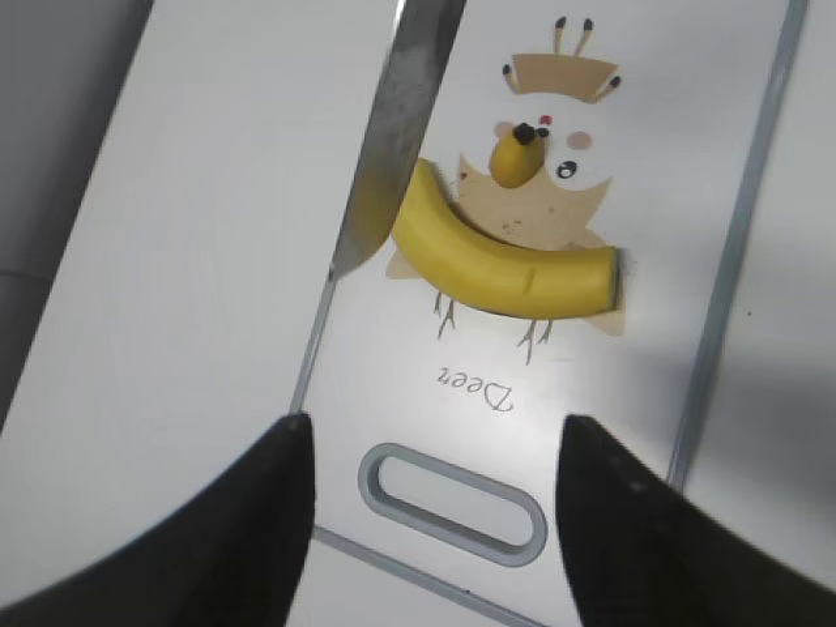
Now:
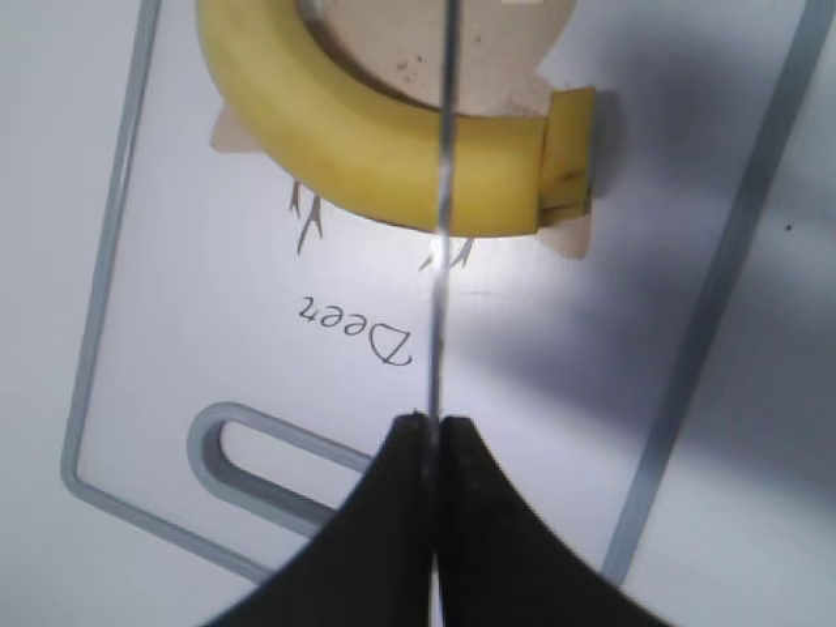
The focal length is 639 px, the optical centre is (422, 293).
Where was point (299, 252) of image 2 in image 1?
[439, 339]
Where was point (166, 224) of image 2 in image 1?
[353, 324]
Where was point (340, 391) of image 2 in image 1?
[464, 430]
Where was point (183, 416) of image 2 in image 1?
[355, 453]
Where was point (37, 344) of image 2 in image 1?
[256, 408]
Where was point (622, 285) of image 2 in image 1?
[648, 352]
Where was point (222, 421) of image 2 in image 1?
[384, 456]
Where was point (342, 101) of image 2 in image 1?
[474, 244]
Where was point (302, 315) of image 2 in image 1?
[439, 380]
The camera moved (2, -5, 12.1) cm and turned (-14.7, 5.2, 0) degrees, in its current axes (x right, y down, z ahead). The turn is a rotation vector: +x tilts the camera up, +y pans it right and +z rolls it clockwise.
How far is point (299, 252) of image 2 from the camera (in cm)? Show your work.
In image 1: (439, 339)
Lens distortion: small
Without the rotation = (439, 339) rotated by (14.7, -5.2, 0) degrees = (380, 173)
Disparity in x = 380 - 299 = 81 px
Pixels from centre = 380 - 422 = -42 px
Depth = (focal length · move right - pixels from centre · move ahead) / disparity = (639 · 2 - (-42) · 12.1) / 81 = (1278 - (-508.2)) / 81 = 1786.2 / 81 = 22.1 cm
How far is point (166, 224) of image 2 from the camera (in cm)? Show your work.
In image 1: (353, 324)
Lens distortion: small
Without the rotation = (353, 324) rotated by (14.7, -5.2, 0) degrees = (291, 157)
Disparity in x = 291 - 166 = 125 px
Pixels from centre = 291 - 422 = -131 px
Depth = (focal length · move right - pixels from centre · move ahead) / disparity = (639 · 2 - (-131) · 12.1) / 125 = (1278 - (-1585.1)) / 125 = 2863.1 / 125 = 22.9 cm
